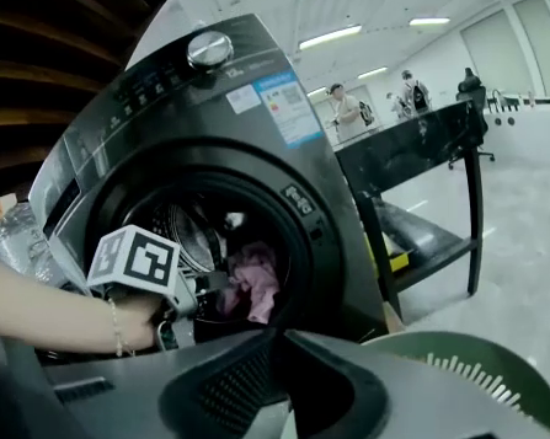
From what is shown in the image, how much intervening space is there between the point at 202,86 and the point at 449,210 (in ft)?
6.373

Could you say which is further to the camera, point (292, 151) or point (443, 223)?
point (443, 223)

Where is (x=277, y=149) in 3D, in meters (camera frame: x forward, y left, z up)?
(0.257, -0.003, 0.100)

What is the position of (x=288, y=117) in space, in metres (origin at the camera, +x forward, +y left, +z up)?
(0.253, -0.018, 0.148)

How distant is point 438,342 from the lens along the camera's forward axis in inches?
6.94

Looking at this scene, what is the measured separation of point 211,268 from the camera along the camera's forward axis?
74.5 cm

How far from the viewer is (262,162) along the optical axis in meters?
0.267

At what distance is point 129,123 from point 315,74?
5.242m

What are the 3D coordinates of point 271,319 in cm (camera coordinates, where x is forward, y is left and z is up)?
(36.2, 0.9, -21.3)

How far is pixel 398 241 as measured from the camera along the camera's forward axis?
0.756 meters

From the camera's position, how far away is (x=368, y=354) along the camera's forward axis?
0.066 metres

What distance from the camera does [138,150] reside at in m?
0.233

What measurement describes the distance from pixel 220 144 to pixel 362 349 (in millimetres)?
273

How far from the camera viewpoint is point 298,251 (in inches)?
12.27

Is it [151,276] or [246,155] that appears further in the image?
[246,155]

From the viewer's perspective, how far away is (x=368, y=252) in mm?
334

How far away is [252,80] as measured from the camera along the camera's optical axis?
0.235m

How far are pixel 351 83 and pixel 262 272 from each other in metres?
5.401

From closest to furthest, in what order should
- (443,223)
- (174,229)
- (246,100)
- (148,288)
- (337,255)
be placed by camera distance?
(148,288)
(246,100)
(337,255)
(174,229)
(443,223)

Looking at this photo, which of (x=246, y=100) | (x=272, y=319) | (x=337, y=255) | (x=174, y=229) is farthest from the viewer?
(x=174, y=229)

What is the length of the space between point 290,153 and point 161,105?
0.651ft

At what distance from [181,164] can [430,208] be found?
2.002 meters

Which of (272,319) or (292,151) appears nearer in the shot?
(292,151)
